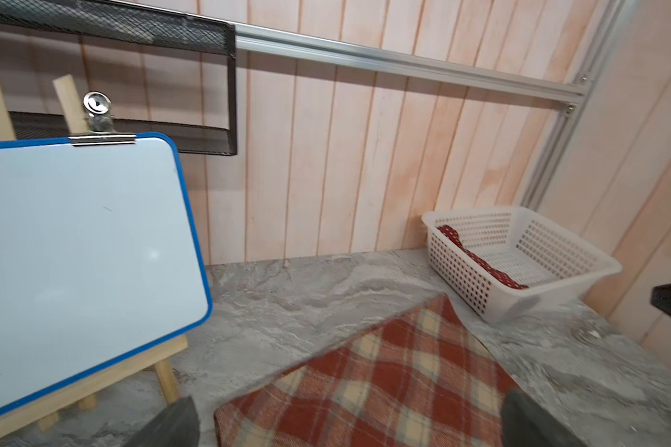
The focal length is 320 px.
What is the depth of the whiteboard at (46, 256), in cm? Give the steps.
Physical size ≈ 21.2 cm
Opposite edges: (39, 140), (54, 389)
Apparent size = sqrt((54 - 39)^2 + (389 - 140)^2) = 249 px
Distance = focal length * physical size / apparent size = 320 * 21.2 / 249 = 27.2 cm
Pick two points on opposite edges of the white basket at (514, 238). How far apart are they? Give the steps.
Physical size ≈ 35.2 cm
Opposite edges: (435, 269), (609, 256)
Apparent size = sqrt((609 - 435)^2 + (269 - 256)^2) = 174 px
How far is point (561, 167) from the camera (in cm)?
76.7
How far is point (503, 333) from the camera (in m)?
0.568
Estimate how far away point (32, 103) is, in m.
0.423
